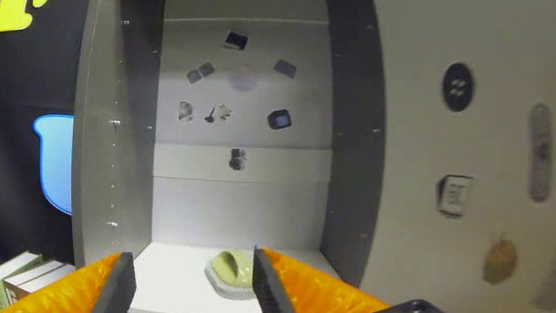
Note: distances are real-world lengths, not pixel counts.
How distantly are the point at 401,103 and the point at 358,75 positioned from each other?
0.451 ft

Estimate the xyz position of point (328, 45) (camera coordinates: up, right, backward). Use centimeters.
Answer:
(23.1, 10.4, -55.3)

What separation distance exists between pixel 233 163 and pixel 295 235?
0.610 feet

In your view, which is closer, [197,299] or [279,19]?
[197,299]

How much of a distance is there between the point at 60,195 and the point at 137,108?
12.59 inches

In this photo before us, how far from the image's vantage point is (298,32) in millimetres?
547

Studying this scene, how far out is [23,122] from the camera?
0.555 meters

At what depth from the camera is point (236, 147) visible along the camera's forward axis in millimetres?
548

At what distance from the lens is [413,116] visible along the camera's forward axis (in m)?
0.280

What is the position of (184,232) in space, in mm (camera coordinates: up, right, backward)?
(-160, -159, -533)

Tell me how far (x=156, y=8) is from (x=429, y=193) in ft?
1.744

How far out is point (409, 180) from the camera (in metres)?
0.284

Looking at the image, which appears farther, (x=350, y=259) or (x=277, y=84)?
(x=277, y=84)

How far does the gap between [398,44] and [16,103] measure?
787mm

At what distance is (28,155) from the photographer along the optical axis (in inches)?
22.06

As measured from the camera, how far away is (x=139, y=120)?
0.446 m

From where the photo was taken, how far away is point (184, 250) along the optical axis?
0.494 m

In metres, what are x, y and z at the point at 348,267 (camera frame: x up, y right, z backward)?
(-0.172, 0.103, -0.401)

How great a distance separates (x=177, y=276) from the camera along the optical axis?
387 millimetres

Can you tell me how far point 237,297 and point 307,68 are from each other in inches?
17.34

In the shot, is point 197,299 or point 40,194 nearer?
point 197,299
